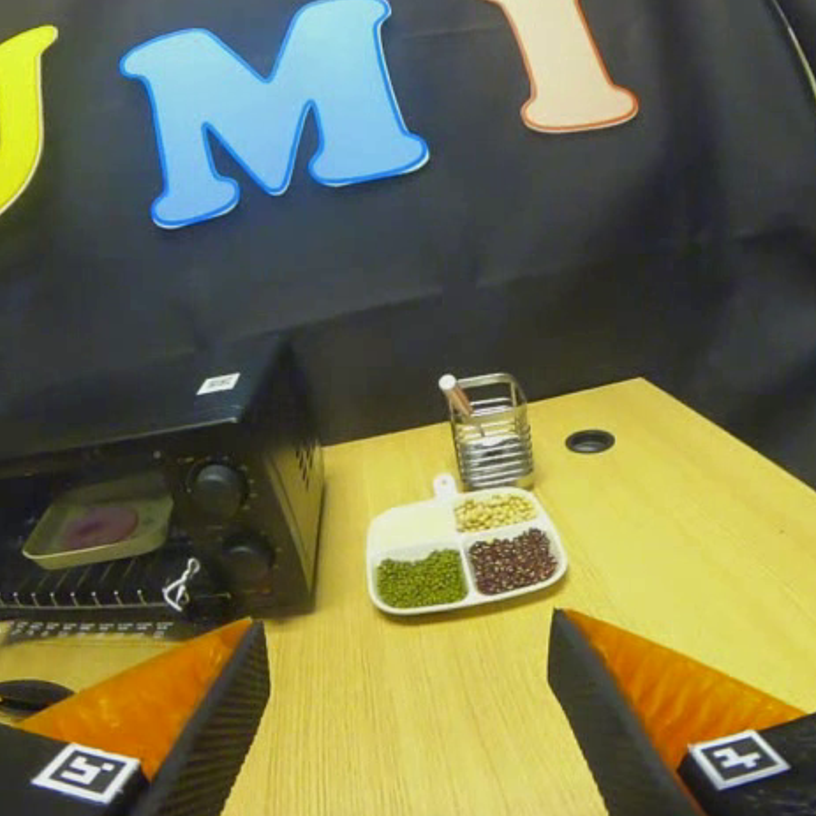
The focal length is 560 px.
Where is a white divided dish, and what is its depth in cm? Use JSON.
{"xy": [411, 533], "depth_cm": 46.1}
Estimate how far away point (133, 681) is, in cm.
10.4
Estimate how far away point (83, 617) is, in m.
0.357
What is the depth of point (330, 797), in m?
0.231
